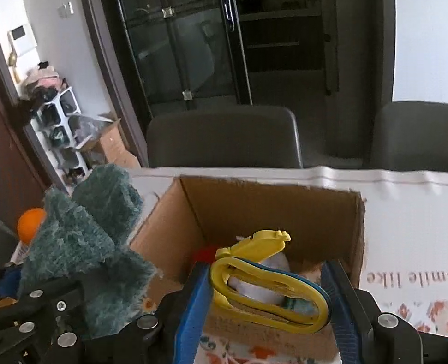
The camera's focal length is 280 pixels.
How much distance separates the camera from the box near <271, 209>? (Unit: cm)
The box near <271, 209> sits about 34.4 cm away.
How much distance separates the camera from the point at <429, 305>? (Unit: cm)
The point at <429, 305> sits about 28.6 cm away.
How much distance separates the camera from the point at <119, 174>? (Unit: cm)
The point at <119, 174> sits about 14.7 cm away.
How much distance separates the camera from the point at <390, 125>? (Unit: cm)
The point at <390, 125> sits about 52.2 cm away.
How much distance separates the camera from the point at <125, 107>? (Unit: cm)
The point at <125, 107> sits about 168.6 cm away.
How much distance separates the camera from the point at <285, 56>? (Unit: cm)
The point at <285, 56> sits about 295.1 cm away.
